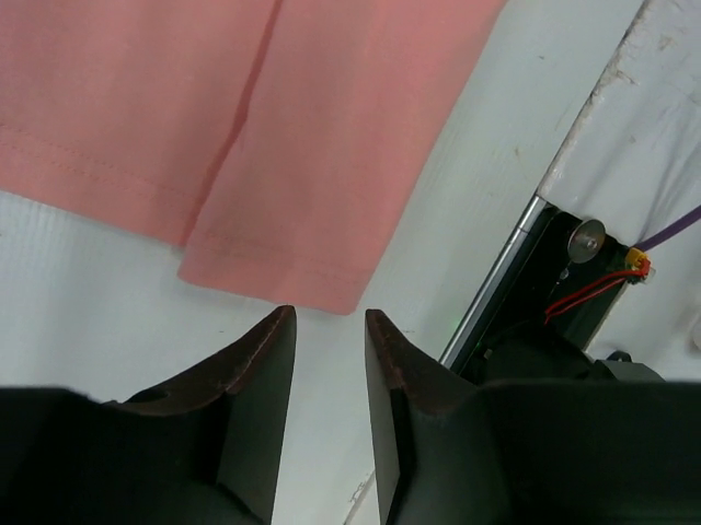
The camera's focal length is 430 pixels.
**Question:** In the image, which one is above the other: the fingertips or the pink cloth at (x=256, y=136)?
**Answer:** The pink cloth at (x=256, y=136)

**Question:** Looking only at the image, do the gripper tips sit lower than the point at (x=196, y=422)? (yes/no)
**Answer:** No

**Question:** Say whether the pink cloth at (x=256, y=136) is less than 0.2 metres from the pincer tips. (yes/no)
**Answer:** Yes

